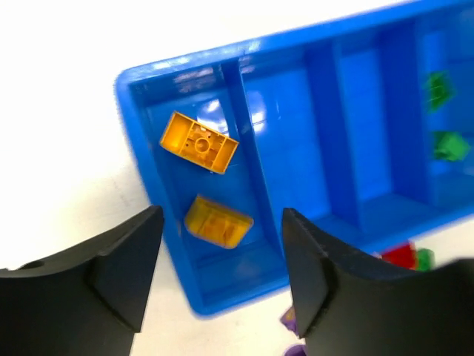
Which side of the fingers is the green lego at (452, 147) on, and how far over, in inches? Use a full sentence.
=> The left/right gap between the gripper fingers and the green lego at (452, 147) measures 9.7 inches right.
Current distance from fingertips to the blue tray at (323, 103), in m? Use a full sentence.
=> The distance separating the blue tray at (323, 103) from the fingertips is 0.184 meters.
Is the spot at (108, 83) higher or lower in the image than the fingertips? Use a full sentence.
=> In the image, the spot at (108, 83) appears higher than the fingertips.
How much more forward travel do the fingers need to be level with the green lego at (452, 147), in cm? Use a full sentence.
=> The approach depth from the fingertips to the green lego at (452, 147) is about 14.7 centimeters.
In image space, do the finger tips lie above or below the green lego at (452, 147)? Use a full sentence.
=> In the image, the finger tips are below the green lego at (452, 147).
